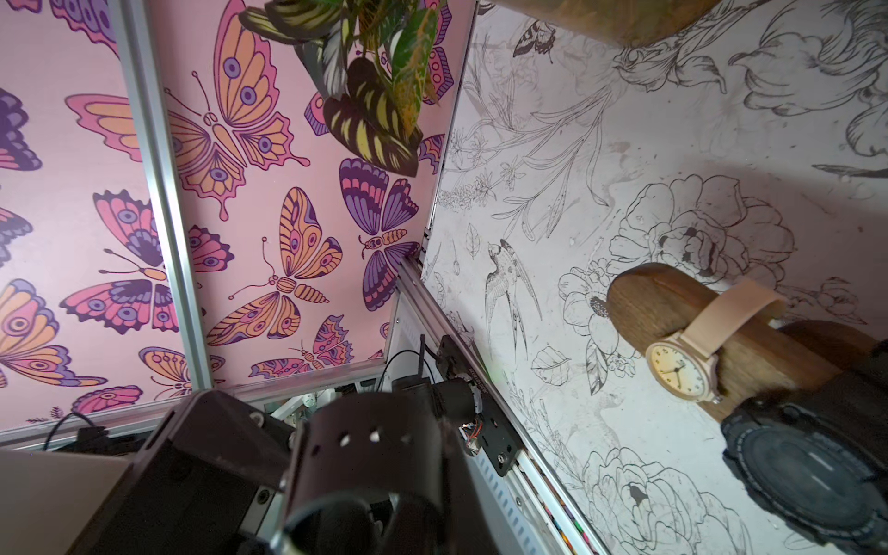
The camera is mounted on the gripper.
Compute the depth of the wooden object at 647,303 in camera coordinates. roughly 17.8 centimeters
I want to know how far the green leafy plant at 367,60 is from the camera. roughly 19.7 centimeters
